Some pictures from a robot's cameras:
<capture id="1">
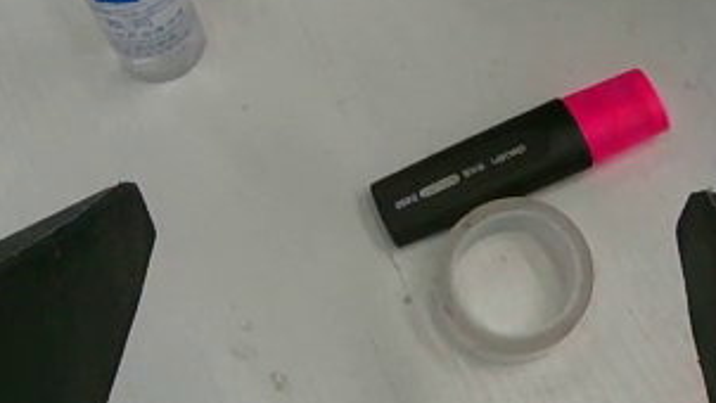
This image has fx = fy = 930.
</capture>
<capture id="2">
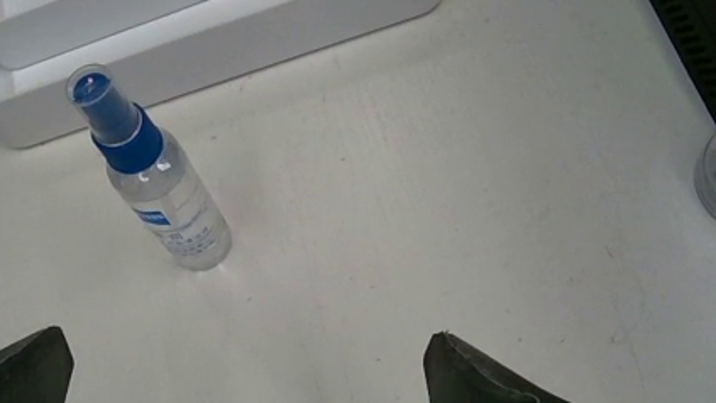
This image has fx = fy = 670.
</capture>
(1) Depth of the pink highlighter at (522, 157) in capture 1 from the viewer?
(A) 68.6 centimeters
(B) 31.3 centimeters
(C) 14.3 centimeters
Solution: B
